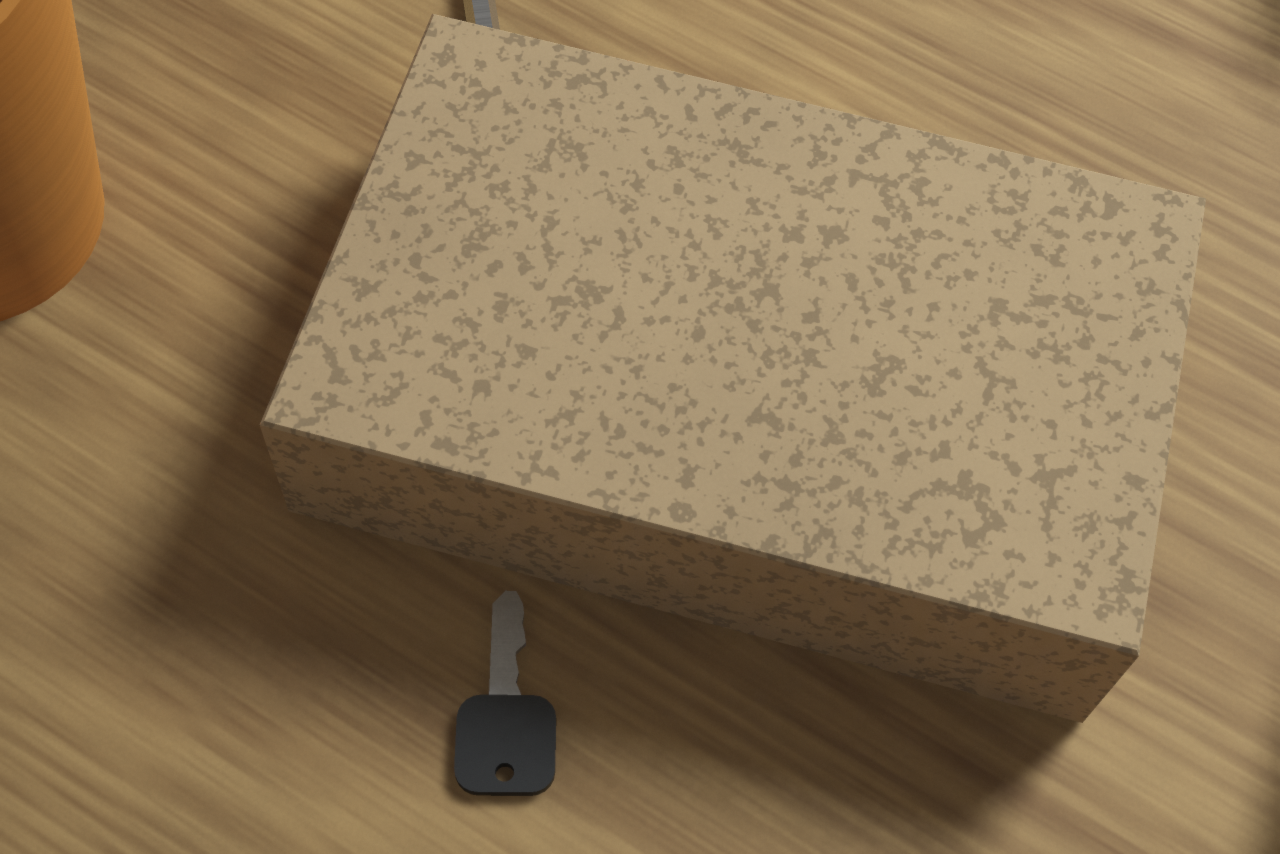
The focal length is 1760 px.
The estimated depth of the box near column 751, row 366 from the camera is 36.6cm.
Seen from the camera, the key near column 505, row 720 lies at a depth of 37.1cm.
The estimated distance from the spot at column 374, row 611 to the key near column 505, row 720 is 3.9cm.
